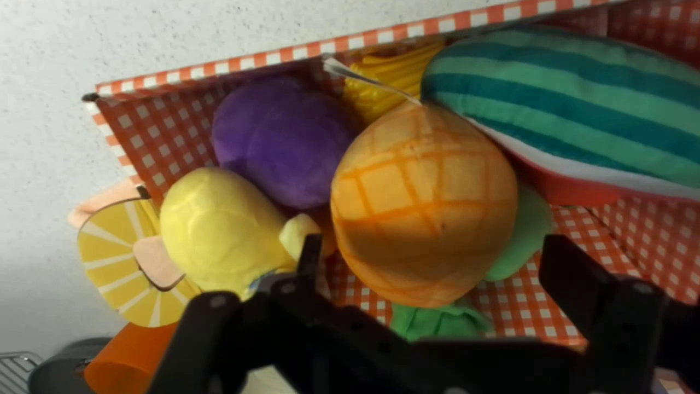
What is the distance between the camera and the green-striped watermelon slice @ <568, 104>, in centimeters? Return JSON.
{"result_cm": 13.6}
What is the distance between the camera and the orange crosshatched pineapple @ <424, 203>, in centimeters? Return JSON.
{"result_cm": 14.7}
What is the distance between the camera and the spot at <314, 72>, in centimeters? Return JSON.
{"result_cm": 22.5}
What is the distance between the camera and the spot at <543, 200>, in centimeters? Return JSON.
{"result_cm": 21.5}
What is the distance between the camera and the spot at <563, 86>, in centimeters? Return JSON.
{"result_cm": 13.7}
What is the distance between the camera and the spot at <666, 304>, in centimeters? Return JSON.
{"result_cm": 11.0}
